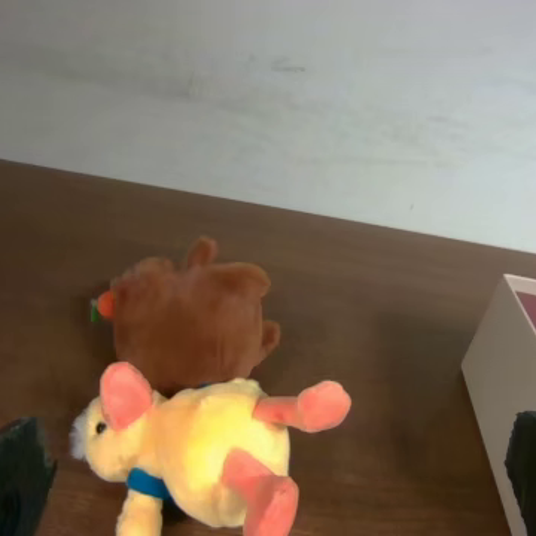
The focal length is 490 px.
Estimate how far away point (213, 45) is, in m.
0.54
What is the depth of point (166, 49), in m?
0.54
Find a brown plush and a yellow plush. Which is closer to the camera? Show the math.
Brown plush: at (195, 337), depth ≈ 28.9 cm
Yellow plush: at (195, 447), depth ≈ 21.9 cm
Depths: 21.9 < 28.9
Closer to the camera: yellow plush
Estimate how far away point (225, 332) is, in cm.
29.2
